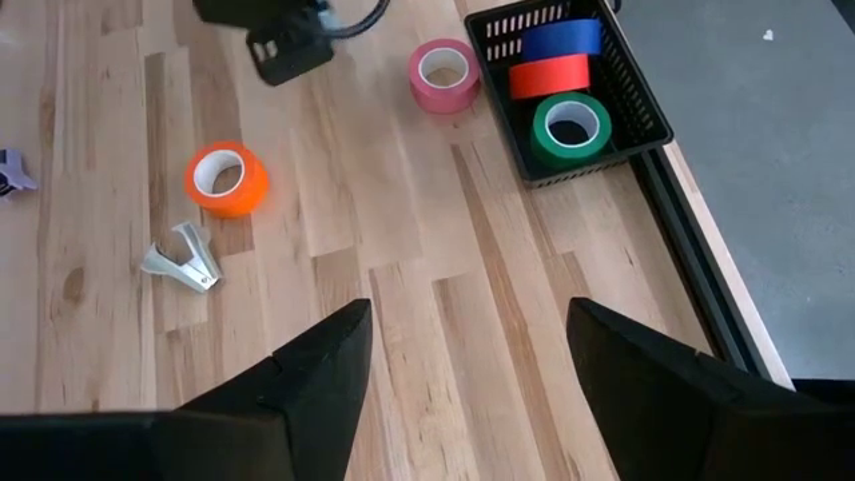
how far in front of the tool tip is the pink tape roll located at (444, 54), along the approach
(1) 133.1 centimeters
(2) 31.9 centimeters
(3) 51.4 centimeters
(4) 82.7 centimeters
2
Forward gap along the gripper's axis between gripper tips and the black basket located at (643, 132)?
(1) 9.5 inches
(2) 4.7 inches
1
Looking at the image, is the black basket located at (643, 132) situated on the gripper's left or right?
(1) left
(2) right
2
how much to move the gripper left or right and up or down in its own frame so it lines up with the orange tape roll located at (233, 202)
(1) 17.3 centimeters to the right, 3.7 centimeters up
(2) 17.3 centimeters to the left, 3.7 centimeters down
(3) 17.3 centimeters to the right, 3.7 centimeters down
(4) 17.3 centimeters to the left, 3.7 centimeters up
2
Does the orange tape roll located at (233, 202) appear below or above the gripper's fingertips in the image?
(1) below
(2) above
2
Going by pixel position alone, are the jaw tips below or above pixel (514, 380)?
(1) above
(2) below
1
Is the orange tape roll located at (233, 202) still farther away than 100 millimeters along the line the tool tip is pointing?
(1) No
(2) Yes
2
